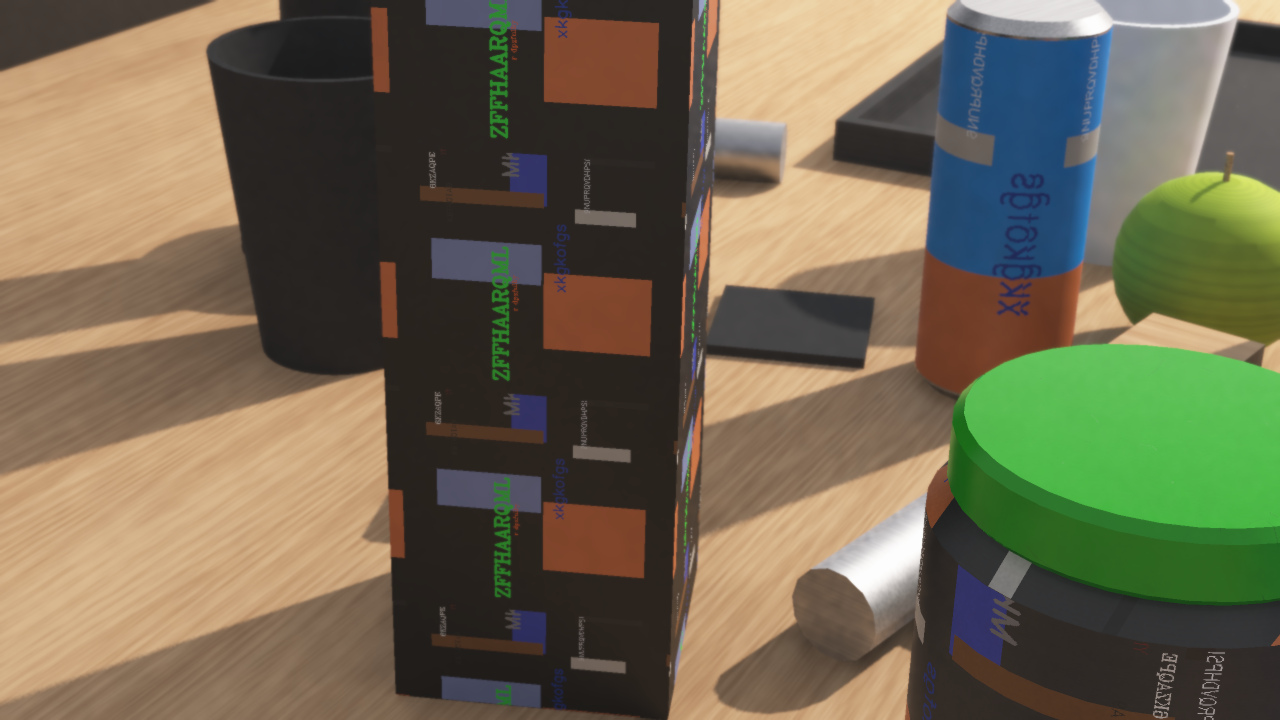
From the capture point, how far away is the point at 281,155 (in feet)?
2.066

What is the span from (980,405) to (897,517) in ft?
0.585

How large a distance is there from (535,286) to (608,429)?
39 millimetres

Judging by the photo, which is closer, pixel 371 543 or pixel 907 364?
pixel 371 543

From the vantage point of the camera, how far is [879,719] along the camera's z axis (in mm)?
493

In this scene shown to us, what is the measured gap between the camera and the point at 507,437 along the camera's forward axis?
46.2 centimetres

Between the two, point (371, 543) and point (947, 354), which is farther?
point (947, 354)

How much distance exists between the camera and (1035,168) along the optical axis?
2.032 ft

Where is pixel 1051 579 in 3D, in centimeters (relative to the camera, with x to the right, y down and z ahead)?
(7.1, 3.8, 33.5)

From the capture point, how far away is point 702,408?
0.531m

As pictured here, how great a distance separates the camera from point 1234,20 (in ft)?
2.445

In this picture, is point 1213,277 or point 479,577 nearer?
point 479,577

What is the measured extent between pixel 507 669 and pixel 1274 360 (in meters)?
0.346

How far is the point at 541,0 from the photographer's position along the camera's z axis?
1.366 ft

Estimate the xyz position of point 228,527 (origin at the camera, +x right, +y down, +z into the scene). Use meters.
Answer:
(-0.122, 0.050, 0.574)

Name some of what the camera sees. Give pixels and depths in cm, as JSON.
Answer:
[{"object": "cup", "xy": [305, 185], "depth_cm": 63.4}, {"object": "tile", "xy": [791, 326], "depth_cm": 70.8}]

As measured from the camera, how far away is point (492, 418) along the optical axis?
0.460 meters

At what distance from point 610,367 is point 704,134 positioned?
0.063m
